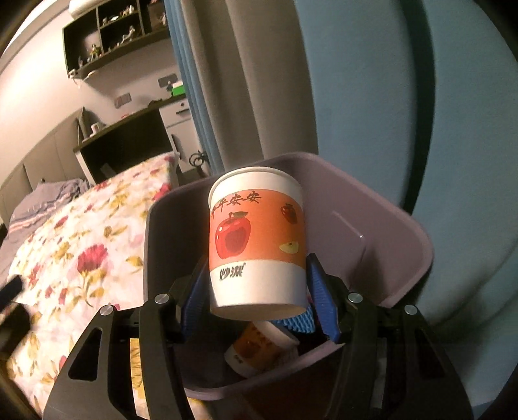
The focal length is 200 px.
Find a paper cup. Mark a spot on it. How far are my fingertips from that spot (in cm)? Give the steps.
Where the fingertips would meet: at (259, 266), depth ≈ 12.9 cm
Paper cup: at (258, 239), depth ≈ 9.8 cm
Forward = object depth - fingertip depth = 9.8 - 12.9 = -3.1 cm
Right of the fingertips ≈ -0.1 cm
Down from the fingertips ≈ -2.3 cm
Total distance = √(forward² + right² + down²) = √((-3.1)² + (-0.1)² + (-2.3)²) = 3.9 cm
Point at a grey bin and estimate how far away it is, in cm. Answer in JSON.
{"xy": [364, 241], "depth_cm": 21.3}
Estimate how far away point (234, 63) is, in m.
0.277
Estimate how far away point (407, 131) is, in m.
0.124
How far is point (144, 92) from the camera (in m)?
1.366
